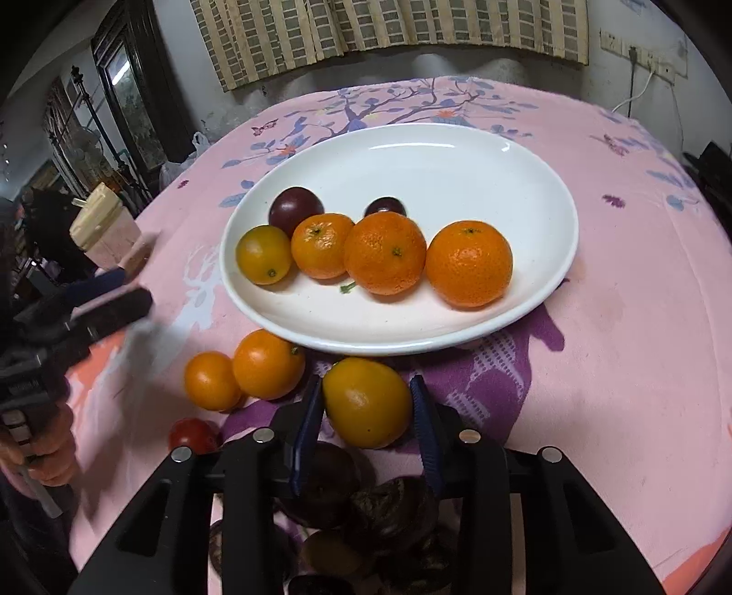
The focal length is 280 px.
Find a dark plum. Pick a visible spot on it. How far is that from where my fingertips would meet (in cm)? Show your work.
Where the fingertips would meet: at (369, 389), depth: about 12.9 cm
Dark plum: at (387, 203), depth: about 16.4 cm
Forward = object depth - fingertip depth = 16.4 - 12.9 = 3.5 cm
Right of the fingertips: about 1.1 cm
Down from the fingertips: about -10.3 cm
Total distance = sqrt(forward^2 + right^2 + down^2) = sqrt(3.5^2 + 1.1^2 + (-10.3)^2) = 10.9 cm
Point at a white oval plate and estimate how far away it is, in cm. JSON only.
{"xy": [448, 174], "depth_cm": 21.7}
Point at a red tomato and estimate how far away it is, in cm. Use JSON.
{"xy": [191, 432], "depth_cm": 11.9}
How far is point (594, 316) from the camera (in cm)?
12.7
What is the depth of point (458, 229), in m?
0.13
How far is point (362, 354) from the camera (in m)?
0.11
